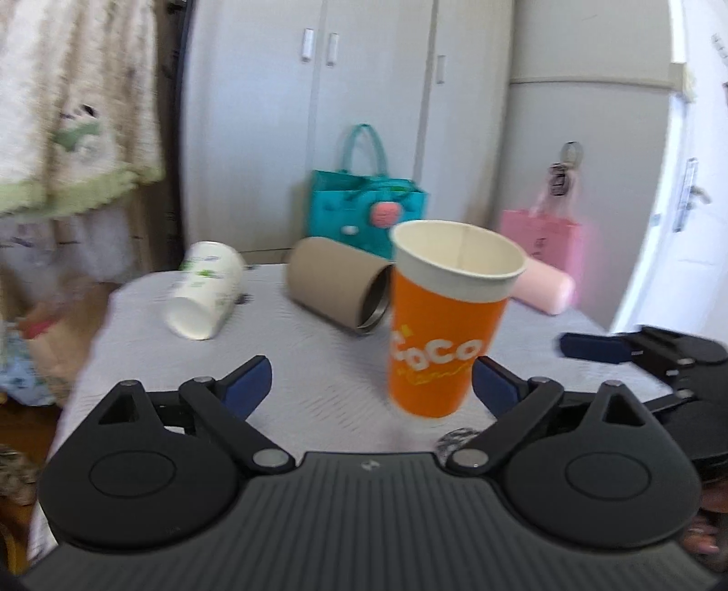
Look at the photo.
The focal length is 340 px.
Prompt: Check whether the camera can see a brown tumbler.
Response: Yes.

